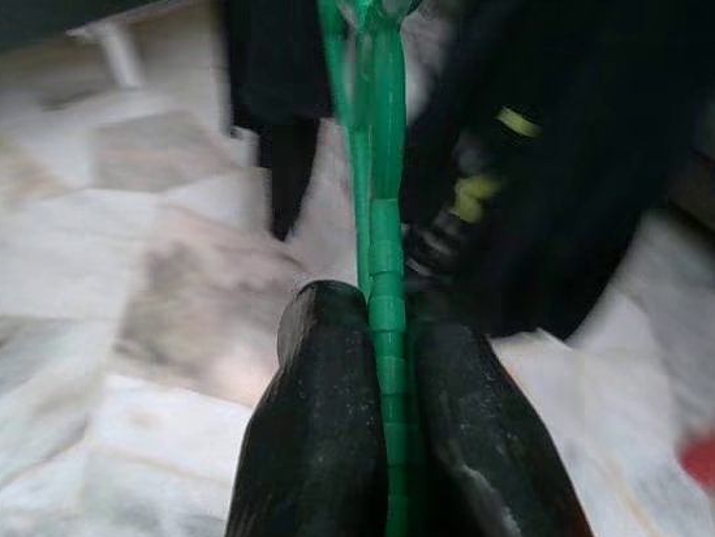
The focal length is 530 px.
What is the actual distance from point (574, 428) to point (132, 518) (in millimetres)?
676

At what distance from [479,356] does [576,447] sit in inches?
34.28

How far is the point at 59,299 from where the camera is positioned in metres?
0.89

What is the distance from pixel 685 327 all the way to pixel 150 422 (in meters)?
0.93

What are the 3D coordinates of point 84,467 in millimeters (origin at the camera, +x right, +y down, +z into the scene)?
(-399, 290, 750)

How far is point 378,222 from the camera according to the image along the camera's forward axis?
0.291 feet

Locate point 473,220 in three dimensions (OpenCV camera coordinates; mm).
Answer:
(81, -33, 374)

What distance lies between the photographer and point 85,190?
1038 millimetres

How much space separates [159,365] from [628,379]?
2.546 feet

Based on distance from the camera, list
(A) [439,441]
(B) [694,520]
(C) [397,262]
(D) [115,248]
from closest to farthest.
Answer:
1. (A) [439,441]
2. (C) [397,262]
3. (B) [694,520]
4. (D) [115,248]

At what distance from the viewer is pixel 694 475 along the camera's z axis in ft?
2.69

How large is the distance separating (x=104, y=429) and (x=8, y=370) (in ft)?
0.65

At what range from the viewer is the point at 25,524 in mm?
704

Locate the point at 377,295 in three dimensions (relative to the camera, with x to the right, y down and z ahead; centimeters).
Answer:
(0.3, 0.4, 8.3)

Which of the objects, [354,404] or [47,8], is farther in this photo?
[47,8]

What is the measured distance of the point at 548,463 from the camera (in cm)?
5.9

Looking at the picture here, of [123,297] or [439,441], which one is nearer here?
[439,441]

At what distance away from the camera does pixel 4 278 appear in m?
0.91

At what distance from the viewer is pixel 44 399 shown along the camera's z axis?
0.80 meters

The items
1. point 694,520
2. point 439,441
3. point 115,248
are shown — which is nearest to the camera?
point 439,441

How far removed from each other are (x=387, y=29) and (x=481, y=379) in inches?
2.38

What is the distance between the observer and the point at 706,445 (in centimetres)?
80.4

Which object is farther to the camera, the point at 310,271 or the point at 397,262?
the point at 310,271
